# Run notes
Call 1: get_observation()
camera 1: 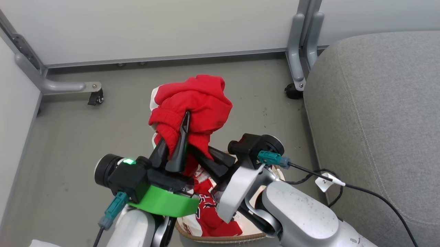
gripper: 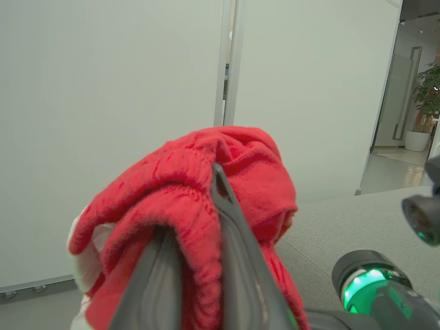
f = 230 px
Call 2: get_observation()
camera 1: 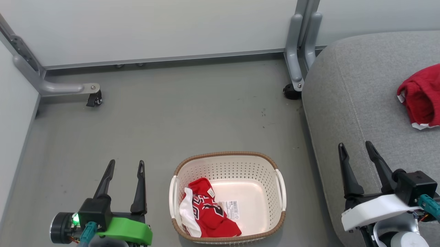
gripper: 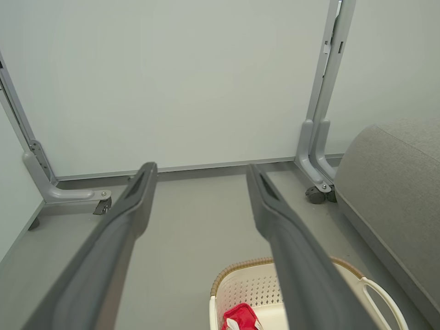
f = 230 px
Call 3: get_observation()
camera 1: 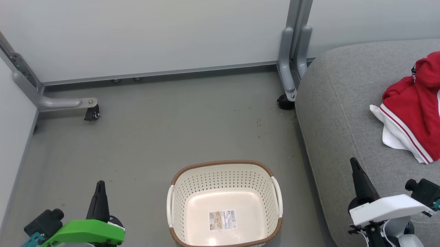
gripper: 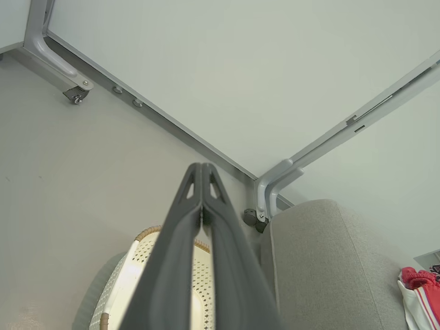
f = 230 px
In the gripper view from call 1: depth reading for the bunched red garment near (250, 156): 10.5 cm.
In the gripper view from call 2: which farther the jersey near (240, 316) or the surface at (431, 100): The surface at (431, 100).
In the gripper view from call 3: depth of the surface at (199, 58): 68.0 cm.
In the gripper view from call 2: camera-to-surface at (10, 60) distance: 54.8 cm.
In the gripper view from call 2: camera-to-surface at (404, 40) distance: 76.4 cm.
